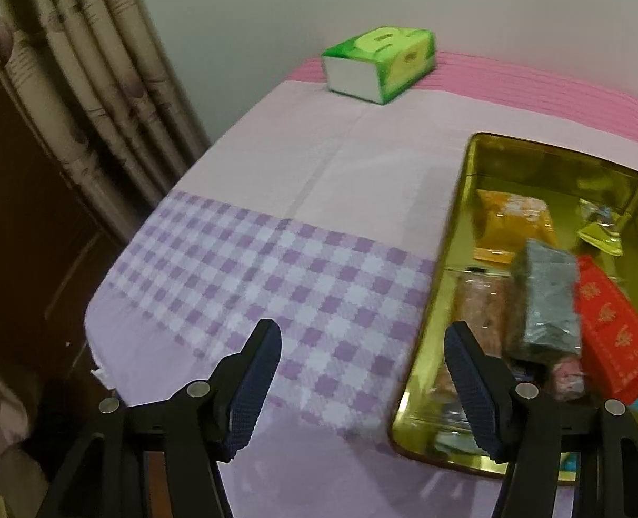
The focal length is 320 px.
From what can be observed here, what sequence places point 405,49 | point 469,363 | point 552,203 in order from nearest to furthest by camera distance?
point 469,363
point 552,203
point 405,49

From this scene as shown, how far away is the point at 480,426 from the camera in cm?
7.0

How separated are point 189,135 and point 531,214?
983 millimetres

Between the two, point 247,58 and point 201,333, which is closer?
point 201,333

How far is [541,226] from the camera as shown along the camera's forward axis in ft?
0.600

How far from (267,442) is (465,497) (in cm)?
12.6

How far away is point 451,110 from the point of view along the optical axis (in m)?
0.324

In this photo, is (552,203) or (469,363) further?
(552,203)

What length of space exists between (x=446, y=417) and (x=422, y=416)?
1.4 cm

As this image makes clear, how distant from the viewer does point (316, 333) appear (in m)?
0.217

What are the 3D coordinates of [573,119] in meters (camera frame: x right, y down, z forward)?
(0.303, -0.168, 0.275)

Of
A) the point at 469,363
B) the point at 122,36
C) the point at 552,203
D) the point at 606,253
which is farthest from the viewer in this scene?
the point at 122,36

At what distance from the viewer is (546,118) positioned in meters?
0.285

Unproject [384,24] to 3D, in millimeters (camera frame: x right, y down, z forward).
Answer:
(98, -392, 433)

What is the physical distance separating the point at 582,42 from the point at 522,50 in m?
0.102

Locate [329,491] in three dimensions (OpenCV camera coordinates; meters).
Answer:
(0.001, 0.141, 0.159)

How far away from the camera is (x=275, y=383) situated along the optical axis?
20.5cm

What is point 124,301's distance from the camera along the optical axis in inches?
11.13

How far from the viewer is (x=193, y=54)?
0.693 metres

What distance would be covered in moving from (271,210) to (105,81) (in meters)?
0.737

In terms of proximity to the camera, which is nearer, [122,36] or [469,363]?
[469,363]

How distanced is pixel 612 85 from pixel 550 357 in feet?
1.559

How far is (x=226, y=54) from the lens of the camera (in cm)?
64.9
